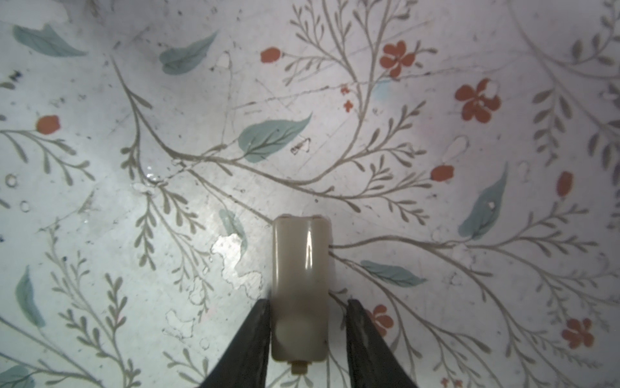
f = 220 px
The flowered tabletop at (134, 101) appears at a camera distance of 0.091 m.
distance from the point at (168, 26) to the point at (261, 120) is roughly 0.051 m
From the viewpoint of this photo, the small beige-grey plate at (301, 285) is 0.085 m away.
